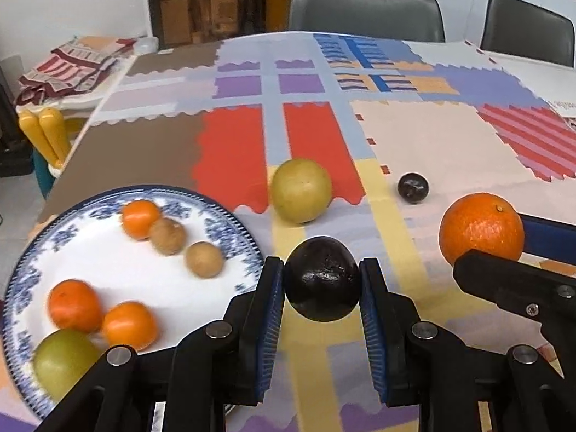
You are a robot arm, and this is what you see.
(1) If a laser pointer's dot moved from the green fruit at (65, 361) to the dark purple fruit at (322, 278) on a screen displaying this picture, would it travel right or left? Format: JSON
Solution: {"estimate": "right"}
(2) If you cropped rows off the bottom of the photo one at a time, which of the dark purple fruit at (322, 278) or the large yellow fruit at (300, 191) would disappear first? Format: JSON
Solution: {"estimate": "the dark purple fruit"}
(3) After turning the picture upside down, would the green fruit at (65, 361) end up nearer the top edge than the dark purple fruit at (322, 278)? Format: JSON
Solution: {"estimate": "yes"}
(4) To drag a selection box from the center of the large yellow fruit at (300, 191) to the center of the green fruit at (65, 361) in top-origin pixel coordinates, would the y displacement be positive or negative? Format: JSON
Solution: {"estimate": "positive"}
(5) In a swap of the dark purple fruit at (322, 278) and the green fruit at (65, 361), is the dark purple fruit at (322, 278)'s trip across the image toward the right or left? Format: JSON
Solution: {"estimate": "left"}
